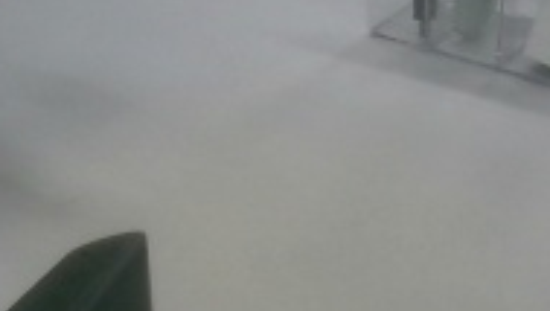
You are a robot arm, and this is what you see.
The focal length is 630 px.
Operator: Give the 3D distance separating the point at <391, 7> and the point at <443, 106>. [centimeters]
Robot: About 7.4cm, straight-line.
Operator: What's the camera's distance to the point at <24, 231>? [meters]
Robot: Close to 0.265m.
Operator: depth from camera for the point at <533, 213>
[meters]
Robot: Its depth is about 0.226m.
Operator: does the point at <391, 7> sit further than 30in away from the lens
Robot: No
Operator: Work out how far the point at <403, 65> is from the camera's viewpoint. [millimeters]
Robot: About 330mm from the camera.
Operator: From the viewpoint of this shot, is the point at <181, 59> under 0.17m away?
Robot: No
